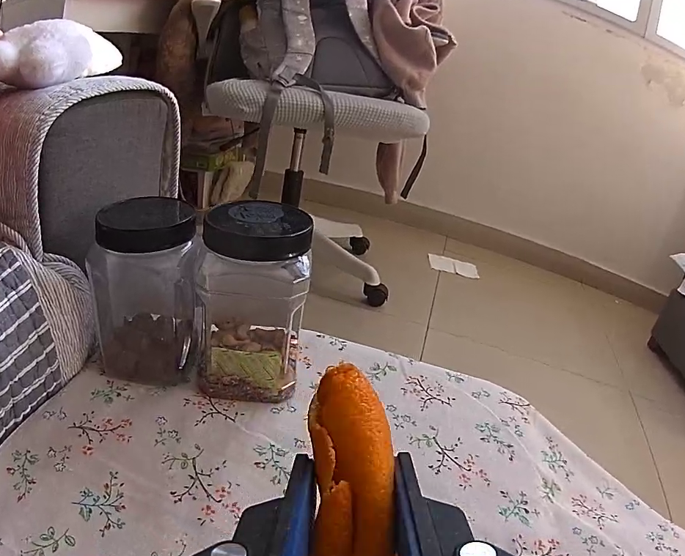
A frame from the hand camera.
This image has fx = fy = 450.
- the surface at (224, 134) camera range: 129 centimetres
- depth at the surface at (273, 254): 34 centimetres
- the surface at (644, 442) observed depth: 83 centimetres
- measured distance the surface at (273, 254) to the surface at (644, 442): 97 centimetres
